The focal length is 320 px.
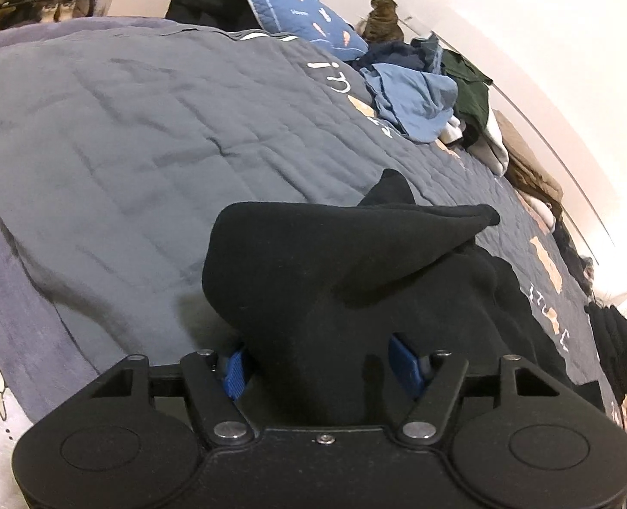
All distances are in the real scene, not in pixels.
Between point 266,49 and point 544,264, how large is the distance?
2.885ft

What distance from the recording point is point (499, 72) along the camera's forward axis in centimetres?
130.3

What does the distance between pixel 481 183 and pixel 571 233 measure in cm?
120.9

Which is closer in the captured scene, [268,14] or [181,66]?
[181,66]

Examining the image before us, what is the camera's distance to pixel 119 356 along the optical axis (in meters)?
0.119

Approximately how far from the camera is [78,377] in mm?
104

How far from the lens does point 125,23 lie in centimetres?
26.5

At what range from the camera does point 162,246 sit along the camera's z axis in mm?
158

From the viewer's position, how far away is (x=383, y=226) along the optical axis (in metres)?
0.167

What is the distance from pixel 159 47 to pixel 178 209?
24.1 centimetres

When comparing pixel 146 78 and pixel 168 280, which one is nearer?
pixel 168 280

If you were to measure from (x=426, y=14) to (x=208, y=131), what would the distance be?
1.842 m

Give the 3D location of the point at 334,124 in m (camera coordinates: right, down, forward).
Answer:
(0.025, -0.166, 0.387)

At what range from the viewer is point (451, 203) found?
1.547 feet

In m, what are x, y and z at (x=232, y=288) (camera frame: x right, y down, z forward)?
(-0.033, 0.014, 0.128)

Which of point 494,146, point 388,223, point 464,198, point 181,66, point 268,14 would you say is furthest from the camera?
point 494,146

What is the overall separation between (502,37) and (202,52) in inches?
68.22

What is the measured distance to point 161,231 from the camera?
0.533 feet

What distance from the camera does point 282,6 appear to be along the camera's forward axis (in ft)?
2.014

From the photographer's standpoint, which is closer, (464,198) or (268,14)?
(464,198)

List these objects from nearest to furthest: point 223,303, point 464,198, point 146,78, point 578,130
point 223,303, point 146,78, point 464,198, point 578,130

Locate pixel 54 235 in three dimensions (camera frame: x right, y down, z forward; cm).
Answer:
(-13.1, -1.0, 12.3)

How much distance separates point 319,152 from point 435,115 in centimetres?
52.0
